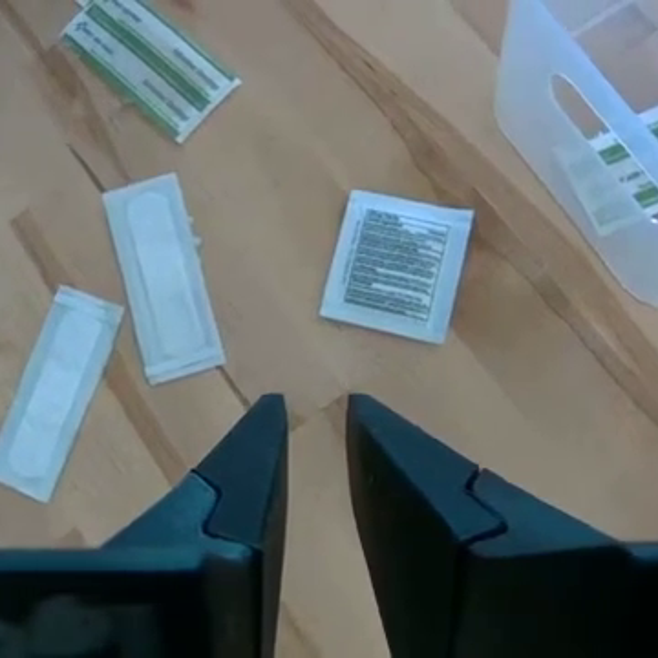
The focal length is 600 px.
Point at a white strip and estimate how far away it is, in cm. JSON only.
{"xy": [77, 337], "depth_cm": 26.2}
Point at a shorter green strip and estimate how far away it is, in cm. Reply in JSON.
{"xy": [114, 79], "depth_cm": 27.9}
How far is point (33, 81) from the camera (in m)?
0.29
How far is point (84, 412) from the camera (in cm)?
25.6
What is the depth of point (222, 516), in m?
0.06
